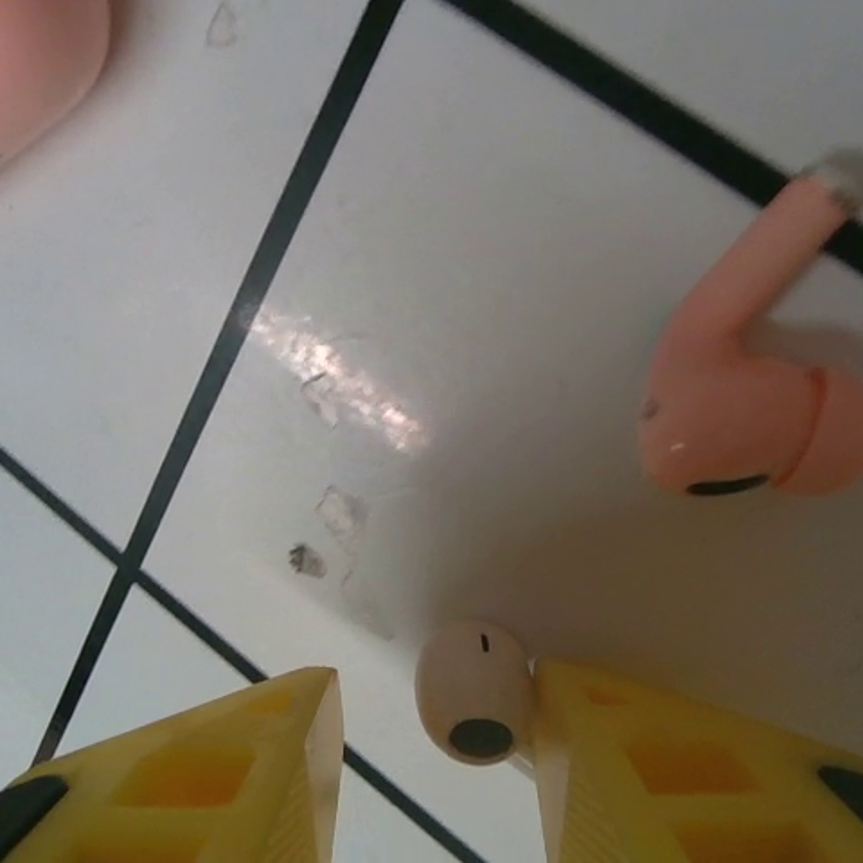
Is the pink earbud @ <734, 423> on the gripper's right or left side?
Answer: Right
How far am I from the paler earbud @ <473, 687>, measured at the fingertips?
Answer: Around 10 mm
